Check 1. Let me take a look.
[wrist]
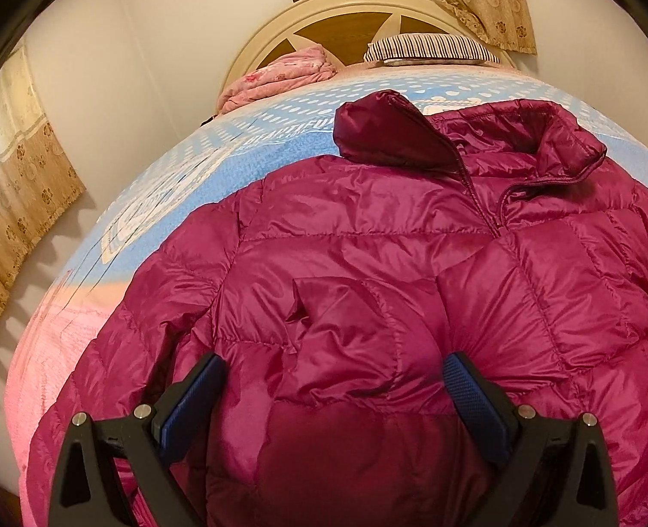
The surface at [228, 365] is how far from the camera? 100 mm
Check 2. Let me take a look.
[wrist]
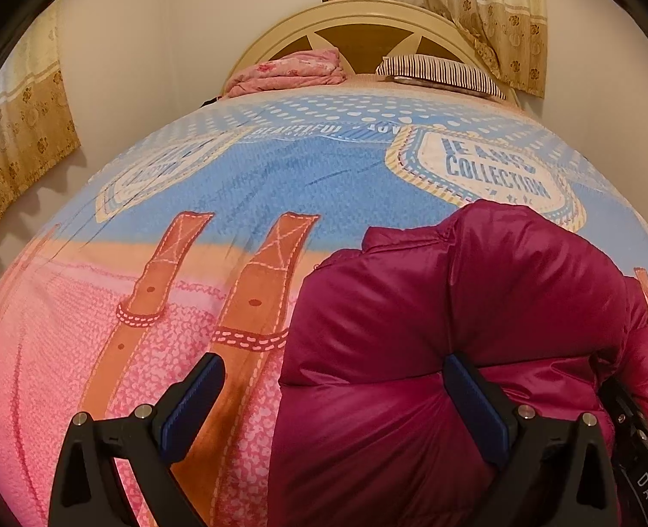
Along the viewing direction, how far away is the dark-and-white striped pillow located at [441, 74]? 919 mm
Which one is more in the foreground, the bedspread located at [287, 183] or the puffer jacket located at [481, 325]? the puffer jacket
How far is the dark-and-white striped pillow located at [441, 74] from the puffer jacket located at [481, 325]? 1329 mm
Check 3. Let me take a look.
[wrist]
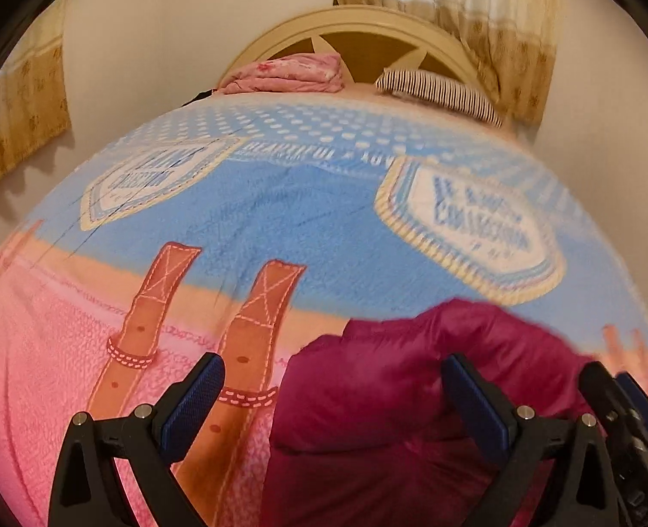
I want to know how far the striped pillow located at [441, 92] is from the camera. 970 mm
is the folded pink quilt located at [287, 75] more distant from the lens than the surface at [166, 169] yes
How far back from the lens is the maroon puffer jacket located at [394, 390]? 98 mm
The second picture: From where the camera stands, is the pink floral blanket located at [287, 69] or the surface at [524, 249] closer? the surface at [524, 249]
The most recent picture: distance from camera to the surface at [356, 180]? 367 mm
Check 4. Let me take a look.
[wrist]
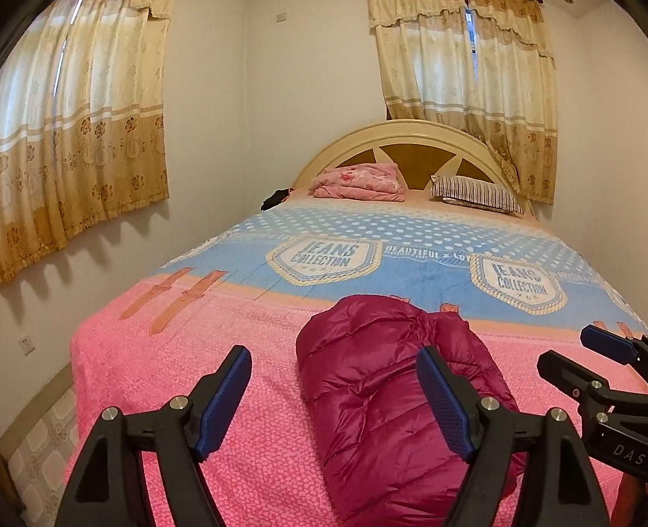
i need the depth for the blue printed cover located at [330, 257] 734 mm
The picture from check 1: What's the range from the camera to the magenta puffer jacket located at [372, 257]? 124 mm
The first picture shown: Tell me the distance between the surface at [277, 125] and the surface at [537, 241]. 511 mm
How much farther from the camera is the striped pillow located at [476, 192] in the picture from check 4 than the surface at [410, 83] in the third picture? 420 mm
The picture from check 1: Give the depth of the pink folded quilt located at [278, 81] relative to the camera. 971 mm
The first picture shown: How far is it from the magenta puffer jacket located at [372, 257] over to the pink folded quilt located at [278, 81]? 1199 mm
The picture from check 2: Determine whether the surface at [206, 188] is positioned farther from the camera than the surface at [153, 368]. yes
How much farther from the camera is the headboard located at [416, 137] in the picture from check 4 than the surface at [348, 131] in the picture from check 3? 1118 mm
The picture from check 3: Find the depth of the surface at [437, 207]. 338 mm
